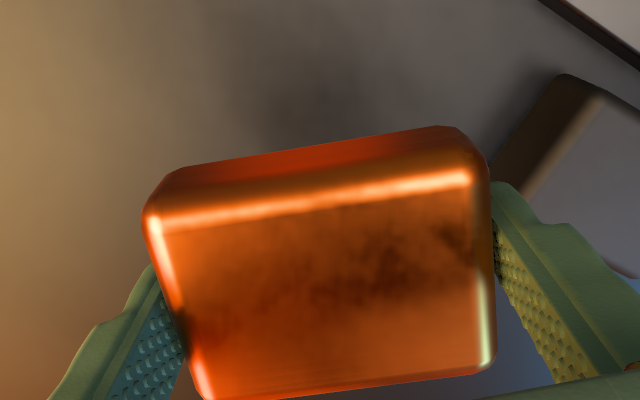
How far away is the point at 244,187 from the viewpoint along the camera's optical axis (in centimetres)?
11.6

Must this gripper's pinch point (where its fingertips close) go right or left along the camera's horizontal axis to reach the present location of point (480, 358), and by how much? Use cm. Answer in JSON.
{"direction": "right", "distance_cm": 3.7}

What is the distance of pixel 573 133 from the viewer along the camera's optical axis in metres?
0.206

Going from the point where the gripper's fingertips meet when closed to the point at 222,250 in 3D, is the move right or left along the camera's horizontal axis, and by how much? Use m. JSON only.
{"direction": "left", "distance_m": 0.025}

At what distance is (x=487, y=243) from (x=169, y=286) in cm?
7.5

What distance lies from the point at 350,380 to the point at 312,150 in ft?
0.194

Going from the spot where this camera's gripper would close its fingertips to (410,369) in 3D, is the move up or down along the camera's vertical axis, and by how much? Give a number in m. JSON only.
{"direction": "down", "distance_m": 0.028}

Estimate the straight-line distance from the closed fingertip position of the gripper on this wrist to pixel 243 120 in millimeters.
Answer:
120

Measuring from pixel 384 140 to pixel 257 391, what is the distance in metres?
0.072

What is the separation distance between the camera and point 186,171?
13.0cm

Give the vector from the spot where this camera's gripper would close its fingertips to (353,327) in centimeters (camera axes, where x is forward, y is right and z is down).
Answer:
(-2.6, 0.5, 1.6)

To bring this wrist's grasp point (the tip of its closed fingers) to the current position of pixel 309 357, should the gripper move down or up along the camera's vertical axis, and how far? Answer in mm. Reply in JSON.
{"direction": "down", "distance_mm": 24}

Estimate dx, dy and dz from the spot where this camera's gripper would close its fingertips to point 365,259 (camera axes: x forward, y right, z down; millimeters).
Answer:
(-33, 8, -1)

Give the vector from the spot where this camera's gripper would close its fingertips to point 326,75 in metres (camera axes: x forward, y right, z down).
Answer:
(0.090, 0.000, -0.073)

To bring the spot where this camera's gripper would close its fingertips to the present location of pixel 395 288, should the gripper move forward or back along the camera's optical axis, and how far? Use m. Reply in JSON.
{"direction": "back", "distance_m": 0.030}

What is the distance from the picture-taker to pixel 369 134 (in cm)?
25.3

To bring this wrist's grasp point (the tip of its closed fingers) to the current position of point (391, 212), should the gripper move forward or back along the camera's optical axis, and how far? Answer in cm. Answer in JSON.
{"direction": "back", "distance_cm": 3.8}

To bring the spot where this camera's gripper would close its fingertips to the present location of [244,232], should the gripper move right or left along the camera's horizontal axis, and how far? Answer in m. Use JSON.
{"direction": "left", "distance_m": 0.020}

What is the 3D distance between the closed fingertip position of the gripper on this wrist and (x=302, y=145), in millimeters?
113

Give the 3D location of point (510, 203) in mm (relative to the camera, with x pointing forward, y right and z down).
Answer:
(128, 47, 1)
